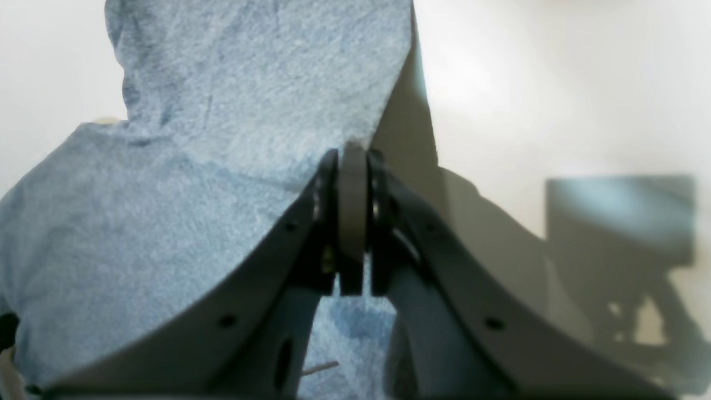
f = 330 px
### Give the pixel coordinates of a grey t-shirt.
212,136

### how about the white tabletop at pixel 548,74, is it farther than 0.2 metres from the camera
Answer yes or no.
no

